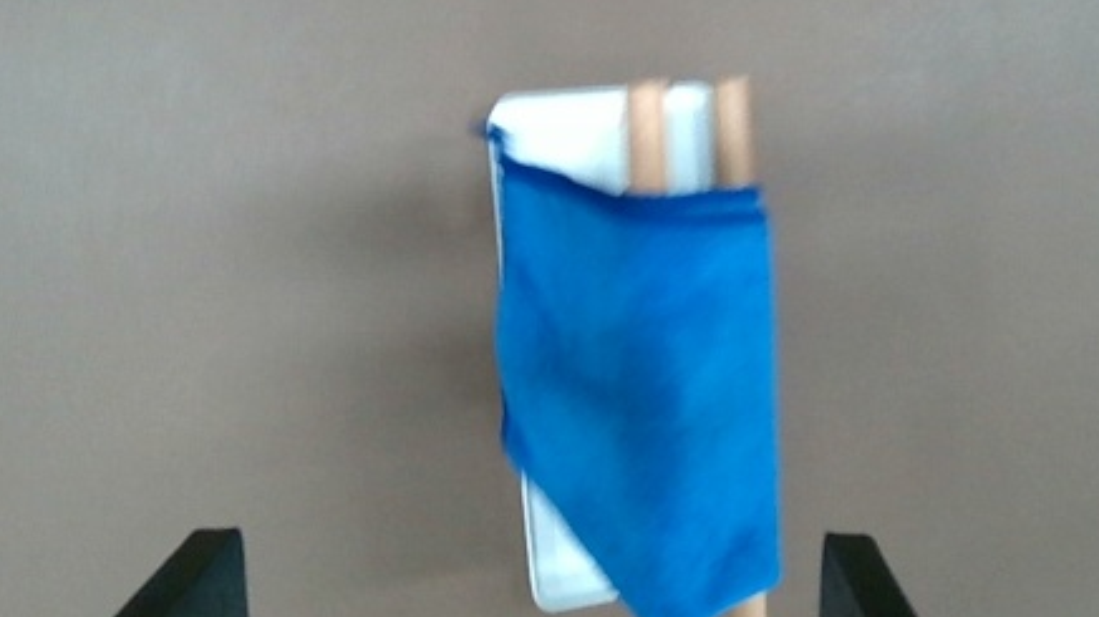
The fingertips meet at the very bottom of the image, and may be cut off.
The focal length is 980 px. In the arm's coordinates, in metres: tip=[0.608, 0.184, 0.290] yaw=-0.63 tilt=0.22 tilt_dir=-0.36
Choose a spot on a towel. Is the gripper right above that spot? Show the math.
Towel: at (633, 295)
Where the gripper would land: (440, 345)
Offset right in the picture ≈ 0.061 m
Offset up in the picture ≈ 0.032 m
Picture right, in the arm's axes = (cos(yaw), sin(yaw)) = (cos(-0.63), sin(-0.63)) = (0.808, -0.589)
Picture up, in the arm's axes = (-sin(yaw), cos(yaw)) = (0.589, 0.808)
Move = offset right * picture right + offset up * picture up = 0.061 * (0.808, -0.589) + 0.032 * (0.589, 0.808) = (0.068, -0.010) m
New position = tip + move = (0.608, 0.184) + (0.068, -0.010) = (0.676, 0.174) m
Distance to move = sqrt(0.068^2 + (-0.010)^2) = 0.069 m
Lined up (within 0.02 m)? 0.069 >= 0.02, so no
